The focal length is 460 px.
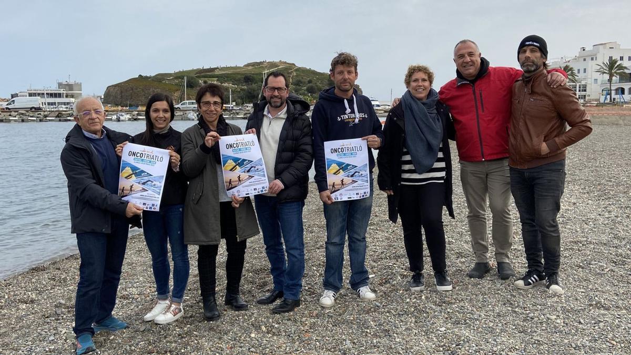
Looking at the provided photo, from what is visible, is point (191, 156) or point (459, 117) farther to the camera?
point (459, 117)

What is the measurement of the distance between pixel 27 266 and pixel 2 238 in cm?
361

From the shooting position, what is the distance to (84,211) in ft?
14.3

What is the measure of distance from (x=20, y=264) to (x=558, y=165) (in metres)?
10.9

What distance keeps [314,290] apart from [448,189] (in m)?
2.18

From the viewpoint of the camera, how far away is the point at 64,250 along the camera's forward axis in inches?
446

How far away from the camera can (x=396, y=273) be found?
6.53 metres

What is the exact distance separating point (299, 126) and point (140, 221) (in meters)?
1.99

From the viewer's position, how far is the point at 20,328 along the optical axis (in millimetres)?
5816

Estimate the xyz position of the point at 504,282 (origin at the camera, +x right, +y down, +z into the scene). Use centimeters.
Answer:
(241, 133, 585)

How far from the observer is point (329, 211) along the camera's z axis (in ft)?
17.5

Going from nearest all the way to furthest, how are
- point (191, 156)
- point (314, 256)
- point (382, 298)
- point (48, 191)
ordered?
point (191, 156)
point (382, 298)
point (314, 256)
point (48, 191)

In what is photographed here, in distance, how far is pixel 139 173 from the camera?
182 inches

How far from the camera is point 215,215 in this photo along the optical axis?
4.87 meters

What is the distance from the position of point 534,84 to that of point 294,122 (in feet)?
9.25

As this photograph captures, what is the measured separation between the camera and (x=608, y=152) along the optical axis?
21.3 m

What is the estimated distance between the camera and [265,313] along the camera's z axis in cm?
530

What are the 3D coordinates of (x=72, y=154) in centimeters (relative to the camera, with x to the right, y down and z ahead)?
(-231, -22, 437)

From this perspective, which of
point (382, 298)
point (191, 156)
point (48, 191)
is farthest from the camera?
point (48, 191)

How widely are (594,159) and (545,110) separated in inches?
651

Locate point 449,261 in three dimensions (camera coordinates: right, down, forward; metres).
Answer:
(2.03, 1.27, 6.95)

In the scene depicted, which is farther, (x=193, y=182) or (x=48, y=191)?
(x=48, y=191)

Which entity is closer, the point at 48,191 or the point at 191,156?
the point at 191,156
